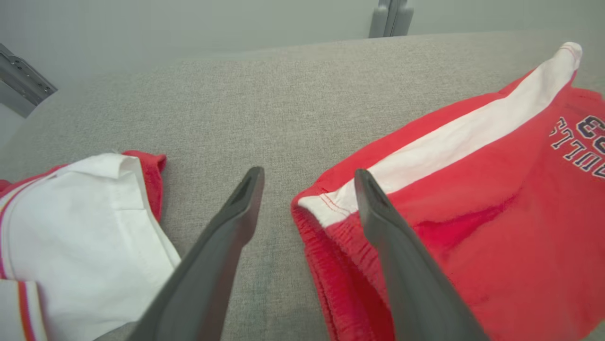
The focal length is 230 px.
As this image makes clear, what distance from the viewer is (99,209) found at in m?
0.14

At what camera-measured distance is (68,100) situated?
27.7 cm

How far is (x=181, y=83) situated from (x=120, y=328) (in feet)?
0.78

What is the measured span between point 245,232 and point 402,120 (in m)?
0.19

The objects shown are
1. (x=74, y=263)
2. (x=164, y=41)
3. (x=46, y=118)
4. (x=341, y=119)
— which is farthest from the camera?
(x=164, y=41)

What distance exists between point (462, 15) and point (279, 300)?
0.82 m

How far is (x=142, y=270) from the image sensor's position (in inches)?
5.19

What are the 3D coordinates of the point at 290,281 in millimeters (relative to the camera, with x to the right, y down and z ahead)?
(-8, 79, 152)

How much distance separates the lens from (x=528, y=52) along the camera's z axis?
27.4 cm

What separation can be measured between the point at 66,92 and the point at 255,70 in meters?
0.26

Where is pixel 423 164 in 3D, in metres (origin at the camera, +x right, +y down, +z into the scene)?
(0.085, 0.001, 0.160)

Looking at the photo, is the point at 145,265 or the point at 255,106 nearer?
the point at 145,265

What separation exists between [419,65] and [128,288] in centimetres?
33.2

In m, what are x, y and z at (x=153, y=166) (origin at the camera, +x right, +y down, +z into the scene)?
(-0.116, 0.002, 0.176)

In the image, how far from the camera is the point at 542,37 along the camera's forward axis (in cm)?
30.2

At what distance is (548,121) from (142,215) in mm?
323

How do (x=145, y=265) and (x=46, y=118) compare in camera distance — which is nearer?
(x=145, y=265)

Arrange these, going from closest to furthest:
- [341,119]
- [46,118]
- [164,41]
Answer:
[341,119] < [46,118] < [164,41]

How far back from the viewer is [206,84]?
0.26 metres

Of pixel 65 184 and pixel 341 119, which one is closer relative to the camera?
pixel 65 184

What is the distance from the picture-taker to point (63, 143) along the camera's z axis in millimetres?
235

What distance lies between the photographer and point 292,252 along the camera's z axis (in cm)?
16.0

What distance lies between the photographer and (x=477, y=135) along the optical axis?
0.588 feet
